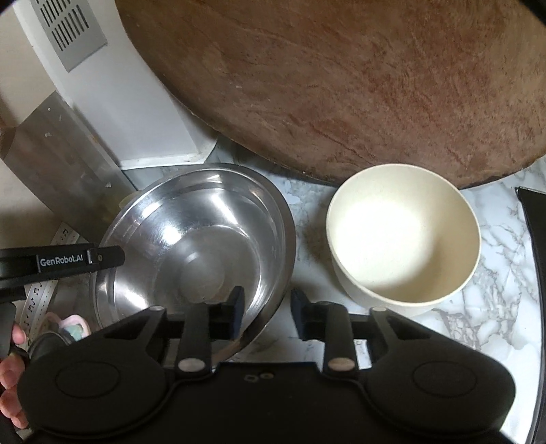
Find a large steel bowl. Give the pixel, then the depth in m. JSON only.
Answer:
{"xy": [194, 252], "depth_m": 0.209}

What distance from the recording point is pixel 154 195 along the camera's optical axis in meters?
0.21

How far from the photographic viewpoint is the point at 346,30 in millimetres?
109

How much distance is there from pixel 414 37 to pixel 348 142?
104mm

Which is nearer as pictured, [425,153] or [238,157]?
[425,153]

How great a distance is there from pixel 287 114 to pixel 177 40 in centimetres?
10.0

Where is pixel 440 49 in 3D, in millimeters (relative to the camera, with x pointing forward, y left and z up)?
(98, -106, 113)

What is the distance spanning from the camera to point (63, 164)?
19.9 centimetres

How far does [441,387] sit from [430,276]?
0.531ft

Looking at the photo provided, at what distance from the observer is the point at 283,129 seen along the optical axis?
191 millimetres

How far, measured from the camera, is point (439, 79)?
0.385 ft

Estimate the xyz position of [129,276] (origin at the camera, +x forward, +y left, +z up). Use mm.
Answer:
(193, 118, -38)

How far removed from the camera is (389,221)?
0.21 m

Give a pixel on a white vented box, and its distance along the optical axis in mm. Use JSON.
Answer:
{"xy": [113, 85], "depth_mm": 178}

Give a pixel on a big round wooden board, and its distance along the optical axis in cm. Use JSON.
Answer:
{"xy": [341, 85], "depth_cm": 14.6}

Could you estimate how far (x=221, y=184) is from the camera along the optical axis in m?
0.20

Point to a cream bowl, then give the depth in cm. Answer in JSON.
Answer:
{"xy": [403, 246], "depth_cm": 20.0}

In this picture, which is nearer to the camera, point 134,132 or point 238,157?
point 134,132

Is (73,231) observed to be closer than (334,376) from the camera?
No

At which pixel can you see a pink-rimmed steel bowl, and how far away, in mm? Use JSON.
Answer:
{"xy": [65, 328], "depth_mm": 149}

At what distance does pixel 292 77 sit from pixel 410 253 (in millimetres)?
169

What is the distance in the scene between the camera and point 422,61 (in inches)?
4.36
